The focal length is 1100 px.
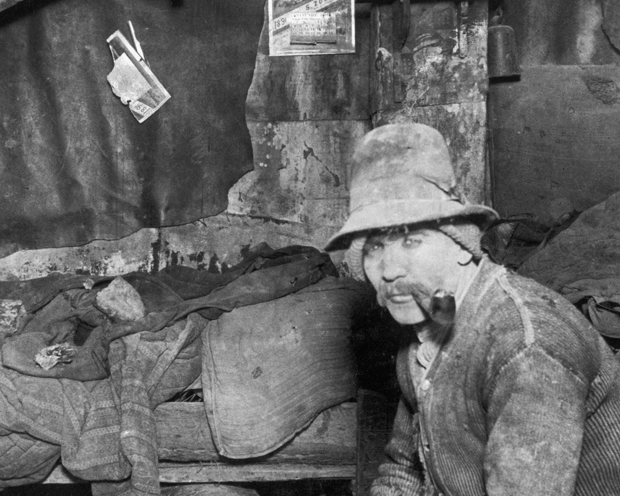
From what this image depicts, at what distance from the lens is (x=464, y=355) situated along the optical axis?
2545 mm

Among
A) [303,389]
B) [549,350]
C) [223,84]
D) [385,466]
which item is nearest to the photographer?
[549,350]

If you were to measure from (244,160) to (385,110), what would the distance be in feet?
2.65

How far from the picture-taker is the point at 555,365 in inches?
94.1

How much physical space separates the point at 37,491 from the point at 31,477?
786 mm

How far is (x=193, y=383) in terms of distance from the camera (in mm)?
4451

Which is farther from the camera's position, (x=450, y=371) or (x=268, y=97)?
(x=268, y=97)

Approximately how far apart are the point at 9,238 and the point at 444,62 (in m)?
2.41

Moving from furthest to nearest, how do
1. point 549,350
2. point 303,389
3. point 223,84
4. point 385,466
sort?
point 223,84, point 303,389, point 385,466, point 549,350

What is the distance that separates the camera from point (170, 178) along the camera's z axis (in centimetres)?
579

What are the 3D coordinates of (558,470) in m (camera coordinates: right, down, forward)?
(0.52, 0.47, 2.36)

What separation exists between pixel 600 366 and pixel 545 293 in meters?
0.21

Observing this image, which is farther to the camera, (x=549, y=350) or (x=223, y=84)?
(x=223, y=84)

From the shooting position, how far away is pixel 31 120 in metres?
5.68

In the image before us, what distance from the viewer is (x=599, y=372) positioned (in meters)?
2.53

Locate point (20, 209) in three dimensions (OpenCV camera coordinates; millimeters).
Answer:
(-1525, -206, 5728)

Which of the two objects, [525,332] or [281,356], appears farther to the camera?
[281,356]

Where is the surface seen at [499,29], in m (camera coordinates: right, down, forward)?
(0.95, -1.09, 5.64)

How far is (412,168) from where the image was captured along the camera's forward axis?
2.56 meters

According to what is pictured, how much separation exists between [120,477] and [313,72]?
2478 millimetres

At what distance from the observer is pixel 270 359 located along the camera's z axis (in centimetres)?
445

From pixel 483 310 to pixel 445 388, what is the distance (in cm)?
21

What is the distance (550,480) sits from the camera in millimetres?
2363
